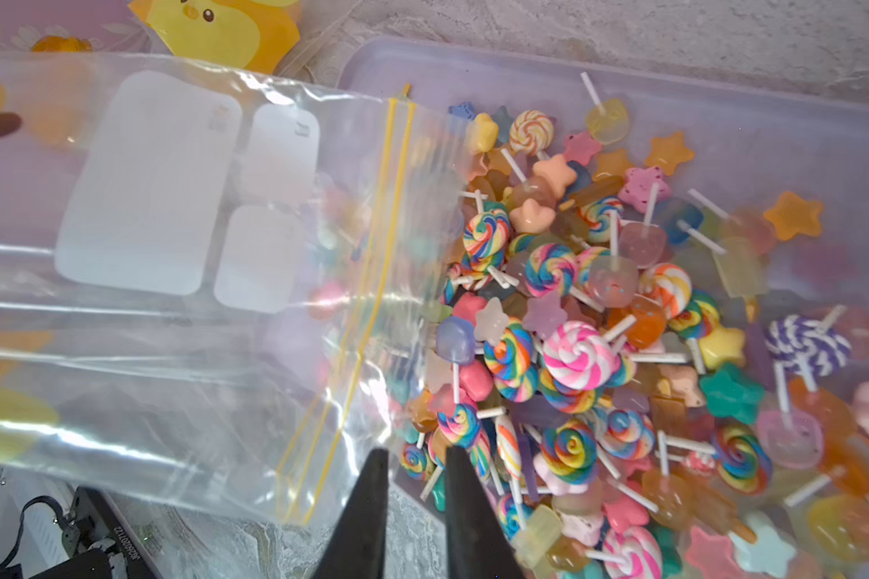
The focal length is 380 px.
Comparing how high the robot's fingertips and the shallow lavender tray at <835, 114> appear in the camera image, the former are lower.
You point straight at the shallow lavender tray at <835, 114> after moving 19 centimeters right and 6 centimeters up.
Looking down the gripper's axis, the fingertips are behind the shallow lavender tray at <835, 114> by 12 centimeters.
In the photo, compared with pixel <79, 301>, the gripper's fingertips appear lower.
